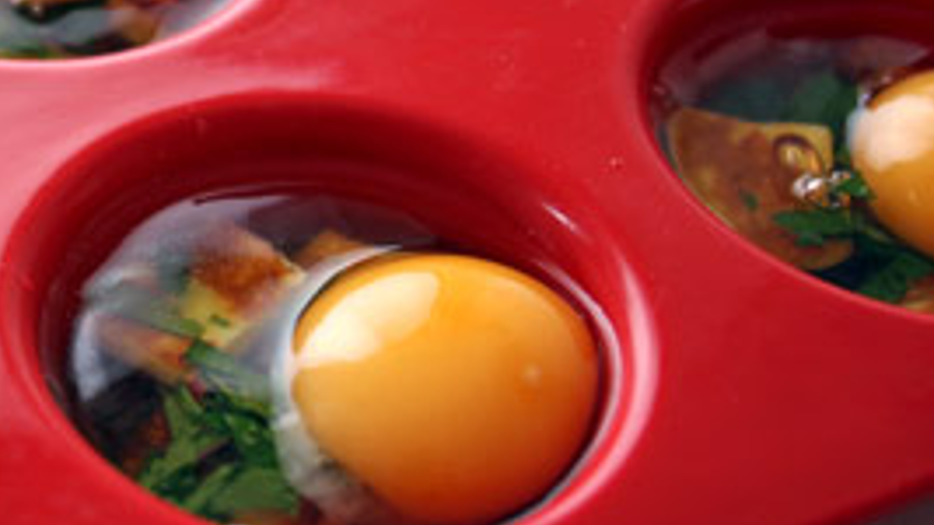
Teleop here, how wide is the raw egg at x=446, y=383 so I can set the jaws? Round it.
Maybe 4 cm.

